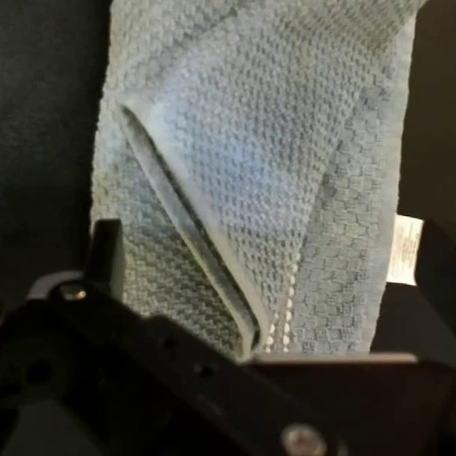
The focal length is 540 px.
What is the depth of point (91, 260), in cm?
13.3
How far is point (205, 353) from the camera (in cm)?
9.0
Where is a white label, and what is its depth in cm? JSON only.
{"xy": [405, 249], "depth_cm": 28.7}
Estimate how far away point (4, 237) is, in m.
0.199
